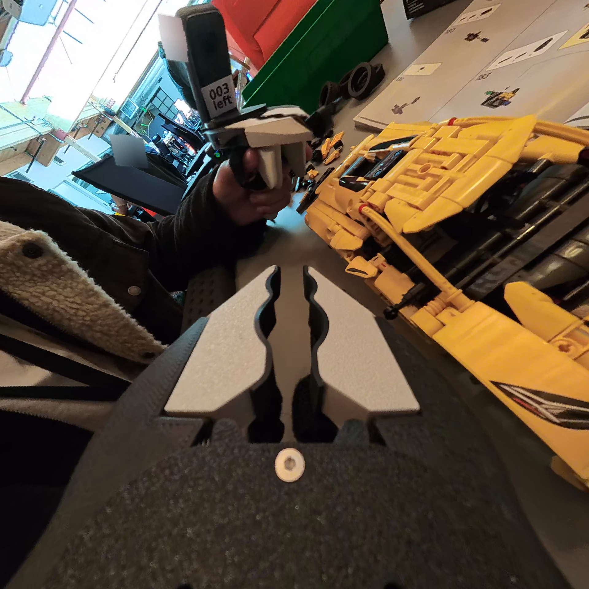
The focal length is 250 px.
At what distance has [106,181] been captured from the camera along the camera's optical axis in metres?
0.967

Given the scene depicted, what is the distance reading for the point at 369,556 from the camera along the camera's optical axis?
3.9 centimetres

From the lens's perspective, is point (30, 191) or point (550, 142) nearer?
point (550, 142)

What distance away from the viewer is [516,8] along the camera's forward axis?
24.8cm

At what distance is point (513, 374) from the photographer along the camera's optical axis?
3.28 inches

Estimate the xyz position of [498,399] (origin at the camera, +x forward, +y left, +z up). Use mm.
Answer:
(120, -99, -51)

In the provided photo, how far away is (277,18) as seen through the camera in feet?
2.551

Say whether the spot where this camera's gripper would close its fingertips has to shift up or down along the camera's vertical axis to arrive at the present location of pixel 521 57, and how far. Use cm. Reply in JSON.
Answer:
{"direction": "up", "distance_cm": 17.8}

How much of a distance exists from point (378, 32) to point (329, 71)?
0.310 ft

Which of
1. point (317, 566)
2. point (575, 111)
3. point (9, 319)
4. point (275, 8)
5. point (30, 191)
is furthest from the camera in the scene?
point (275, 8)

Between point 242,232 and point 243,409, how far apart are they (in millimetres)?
329

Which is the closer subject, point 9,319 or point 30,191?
point 9,319

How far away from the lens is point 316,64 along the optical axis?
432 mm

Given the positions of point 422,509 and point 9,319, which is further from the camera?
point 9,319

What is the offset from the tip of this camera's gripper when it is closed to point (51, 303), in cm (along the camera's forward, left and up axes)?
(8.4, 23.2, -2.4)

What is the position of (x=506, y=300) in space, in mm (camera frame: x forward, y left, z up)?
(97, -83, -2)

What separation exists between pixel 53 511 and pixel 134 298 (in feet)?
0.693

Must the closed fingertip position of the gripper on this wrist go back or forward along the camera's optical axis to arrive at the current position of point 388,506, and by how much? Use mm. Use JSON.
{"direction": "back", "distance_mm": 108}

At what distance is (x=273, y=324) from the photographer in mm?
109

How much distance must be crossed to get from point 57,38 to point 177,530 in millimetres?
6812

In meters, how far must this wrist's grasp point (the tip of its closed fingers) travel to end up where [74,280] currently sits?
0.240

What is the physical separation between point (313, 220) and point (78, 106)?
280.79 inches

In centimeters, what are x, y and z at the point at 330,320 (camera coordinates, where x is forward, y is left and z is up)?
(9.3, -1.3, -1.0)

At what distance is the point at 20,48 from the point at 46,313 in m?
6.288

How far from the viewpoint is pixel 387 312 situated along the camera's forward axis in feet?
0.411

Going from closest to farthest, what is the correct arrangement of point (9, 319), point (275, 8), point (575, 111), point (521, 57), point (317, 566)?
point (317, 566) < point (575, 111) < point (521, 57) < point (9, 319) < point (275, 8)

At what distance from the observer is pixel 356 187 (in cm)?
16.9
